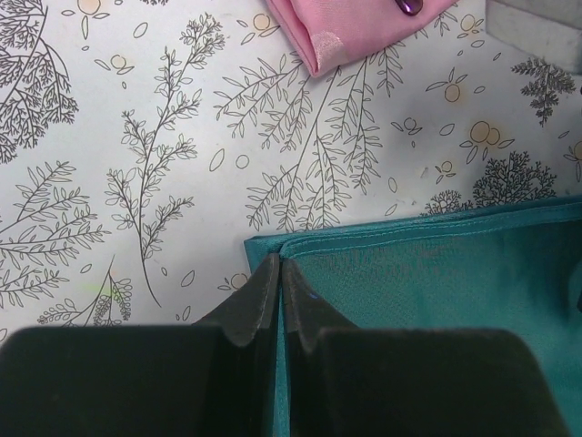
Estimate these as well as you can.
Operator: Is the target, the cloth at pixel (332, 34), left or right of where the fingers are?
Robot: right
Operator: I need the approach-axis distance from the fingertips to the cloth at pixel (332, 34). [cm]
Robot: 7.0
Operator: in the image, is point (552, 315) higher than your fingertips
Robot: no
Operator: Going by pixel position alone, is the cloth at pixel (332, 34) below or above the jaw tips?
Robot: above
